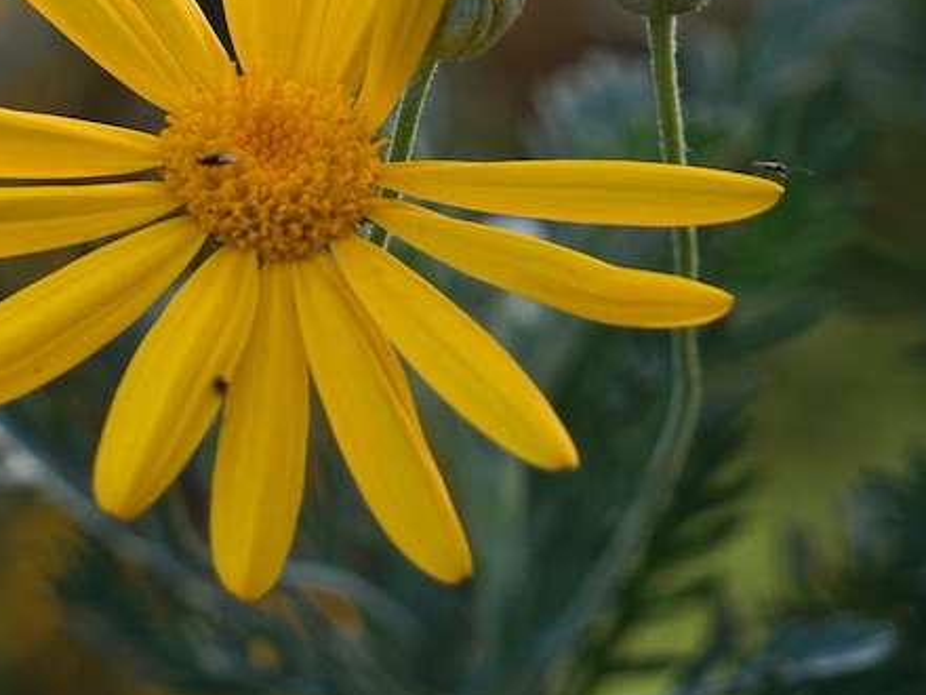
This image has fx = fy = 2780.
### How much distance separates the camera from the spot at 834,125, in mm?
It's 221 mm away.

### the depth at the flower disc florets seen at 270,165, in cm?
The flower disc florets seen at 270,165 sits about 18.2 cm away.

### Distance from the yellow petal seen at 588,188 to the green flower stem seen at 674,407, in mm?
I'd say 20 mm.

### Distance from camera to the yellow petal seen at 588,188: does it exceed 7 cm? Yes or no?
yes

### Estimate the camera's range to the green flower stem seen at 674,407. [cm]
It's about 18.2 cm away.

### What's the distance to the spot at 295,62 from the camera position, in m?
I'd say 0.188 m.

